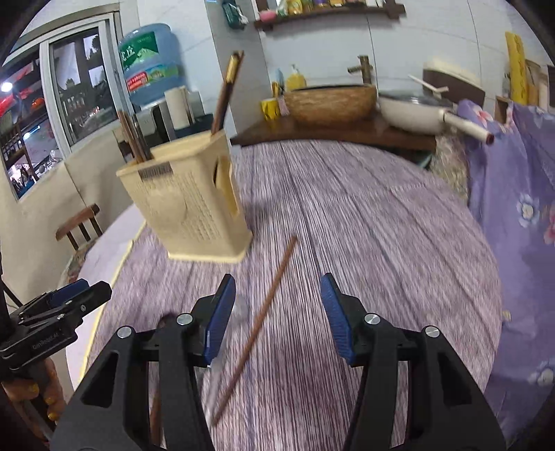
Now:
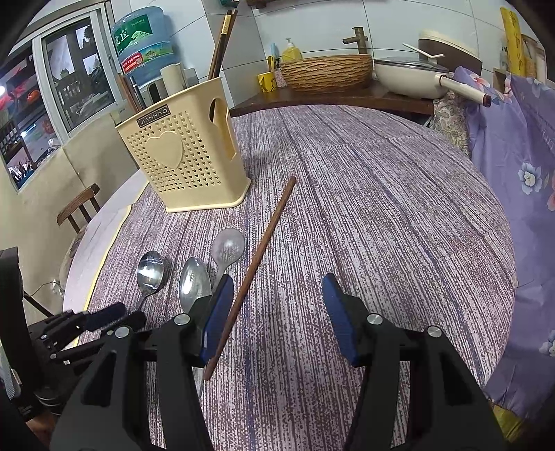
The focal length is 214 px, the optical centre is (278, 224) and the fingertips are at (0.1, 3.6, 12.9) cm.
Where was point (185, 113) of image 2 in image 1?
[189, 173]
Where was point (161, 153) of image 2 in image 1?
[163, 207]
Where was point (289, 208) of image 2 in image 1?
[289, 270]
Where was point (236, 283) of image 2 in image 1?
[240, 344]
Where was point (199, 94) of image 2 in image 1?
[203, 158]
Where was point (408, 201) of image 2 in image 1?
[404, 265]
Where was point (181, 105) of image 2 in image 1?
[184, 166]
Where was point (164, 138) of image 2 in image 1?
[166, 193]
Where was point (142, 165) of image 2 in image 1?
[144, 213]
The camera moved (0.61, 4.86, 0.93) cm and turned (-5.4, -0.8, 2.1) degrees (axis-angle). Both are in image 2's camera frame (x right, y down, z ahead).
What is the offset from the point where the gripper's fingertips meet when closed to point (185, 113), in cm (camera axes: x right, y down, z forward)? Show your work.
Same point in image 1: (189, 173)
Lens distortion: too large to triangulate
Estimated depth: about 17.9 cm
Right of the camera: about -9.3 cm
Down from the camera: about -11.1 cm
Offset = (right, down, depth) - fingertips = (-9.3, -11.1, 17.9) - (0.1, 3.6, 12.9) = (-9.4, -14.7, 5.0) cm
Between the fingers? no
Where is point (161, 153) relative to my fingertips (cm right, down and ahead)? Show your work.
Same point in image 1: (163, 207)
Lens distortion: too large to triangulate
Estimated depth: about 21.9 cm
Right of the camera: about -14.0 cm
Down from the camera: about -8.4 cm
Offset = (right, down, depth) - fingertips = (-14.0, -8.4, 21.9) - (0.1, 3.6, 12.9) = (-14.1, -12.0, 9.0) cm
Between the fingers? no
